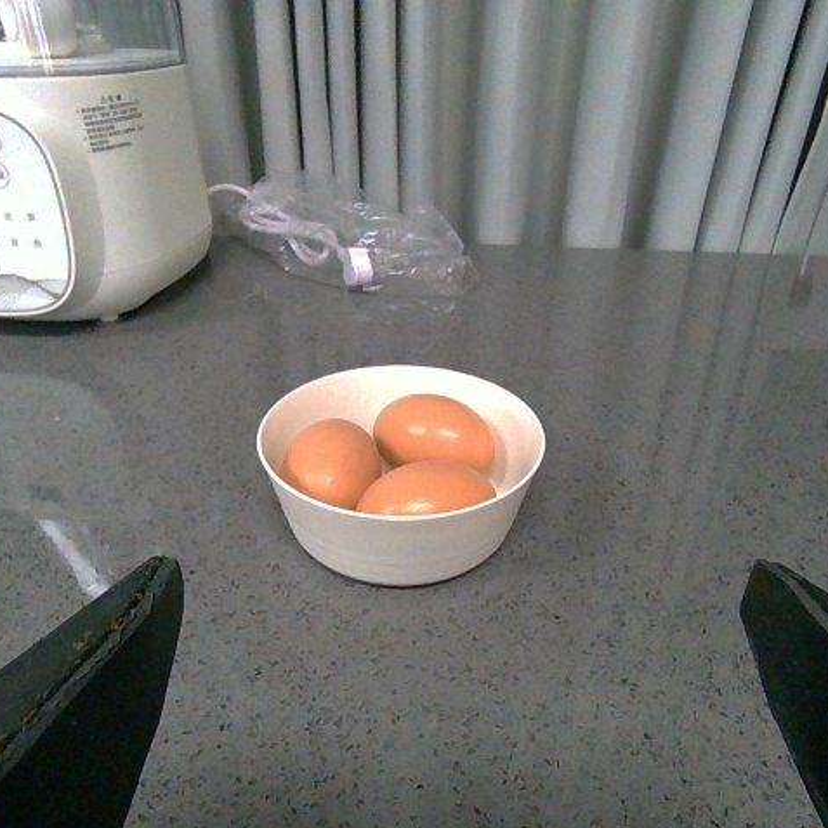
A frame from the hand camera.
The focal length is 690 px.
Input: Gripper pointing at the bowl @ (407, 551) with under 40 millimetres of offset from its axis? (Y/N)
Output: N
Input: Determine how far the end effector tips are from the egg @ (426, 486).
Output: 15.6 centimetres
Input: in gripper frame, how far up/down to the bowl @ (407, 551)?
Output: 9.3 centimetres down
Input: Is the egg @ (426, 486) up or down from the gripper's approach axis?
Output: down
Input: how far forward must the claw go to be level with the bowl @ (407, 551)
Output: 11.6 centimetres
